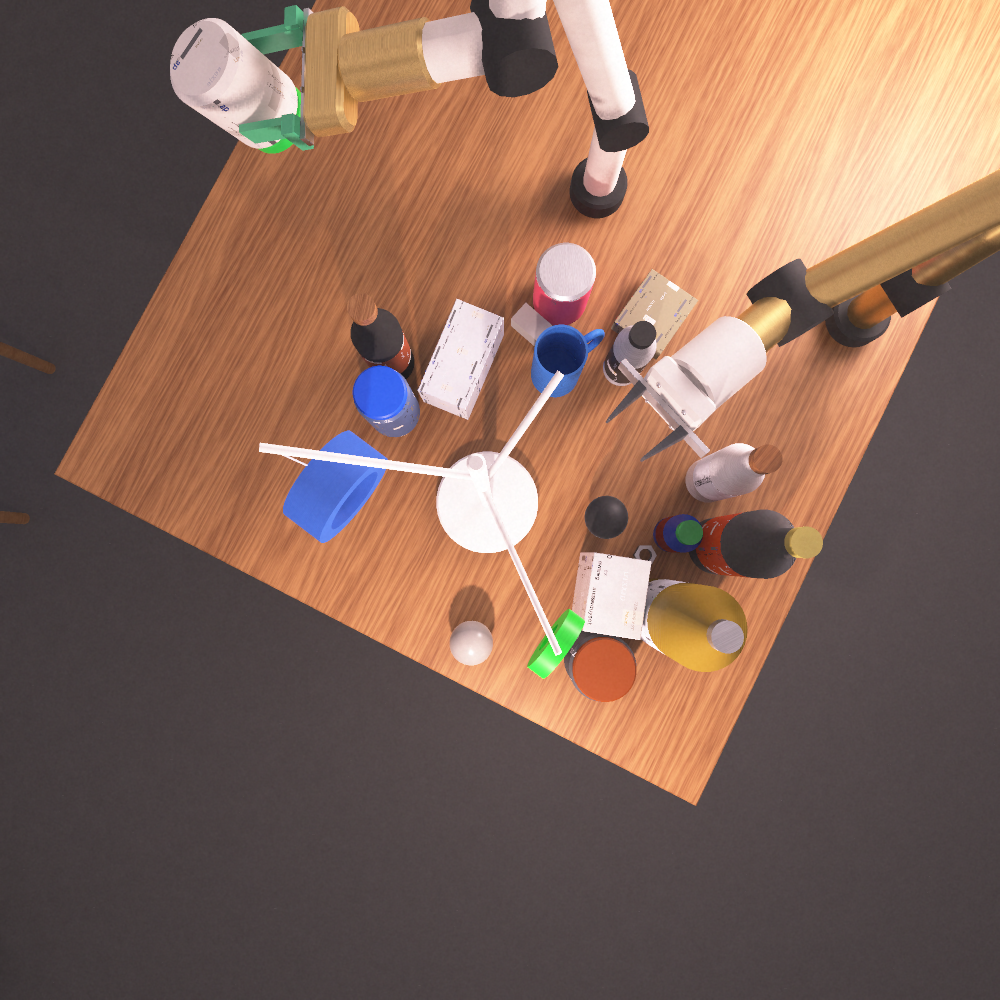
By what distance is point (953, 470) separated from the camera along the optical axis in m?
1.86

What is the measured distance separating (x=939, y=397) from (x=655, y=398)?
4.980 ft

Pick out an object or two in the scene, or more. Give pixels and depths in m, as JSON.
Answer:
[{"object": "box", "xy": [611, 594], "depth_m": 0.849}, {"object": "block", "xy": [529, 323], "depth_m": 0.996}]

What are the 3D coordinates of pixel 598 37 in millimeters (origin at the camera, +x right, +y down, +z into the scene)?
(90, -421, 683)

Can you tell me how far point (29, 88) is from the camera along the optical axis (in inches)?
76.19

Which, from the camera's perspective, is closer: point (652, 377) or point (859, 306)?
point (652, 377)

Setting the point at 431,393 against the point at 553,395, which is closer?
the point at 431,393

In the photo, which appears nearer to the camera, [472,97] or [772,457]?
[772,457]

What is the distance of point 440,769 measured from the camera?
5.933ft

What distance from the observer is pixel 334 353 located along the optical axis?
1027 millimetres

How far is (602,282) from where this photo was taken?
1033 mm

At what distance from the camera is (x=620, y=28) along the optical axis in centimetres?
105.9

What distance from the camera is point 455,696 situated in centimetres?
182.1

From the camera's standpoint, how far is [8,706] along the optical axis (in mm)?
1822

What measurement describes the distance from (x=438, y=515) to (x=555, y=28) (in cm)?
70.8

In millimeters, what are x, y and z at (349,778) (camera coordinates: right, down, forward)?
(-363, 672, 1807)

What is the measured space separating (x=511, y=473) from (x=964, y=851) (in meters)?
1.61

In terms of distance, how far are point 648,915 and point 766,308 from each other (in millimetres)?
1587
